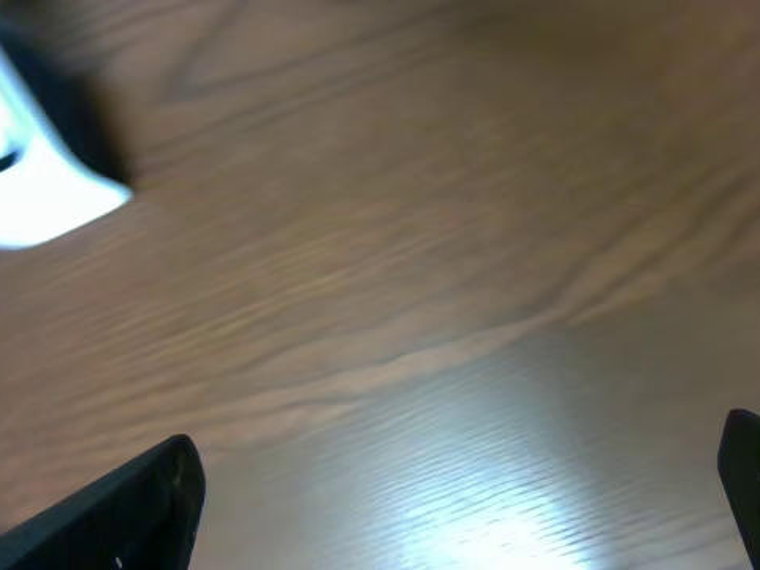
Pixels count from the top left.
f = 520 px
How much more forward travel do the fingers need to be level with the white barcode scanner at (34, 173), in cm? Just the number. 21.1
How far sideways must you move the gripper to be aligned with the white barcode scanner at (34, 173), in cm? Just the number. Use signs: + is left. +23.3
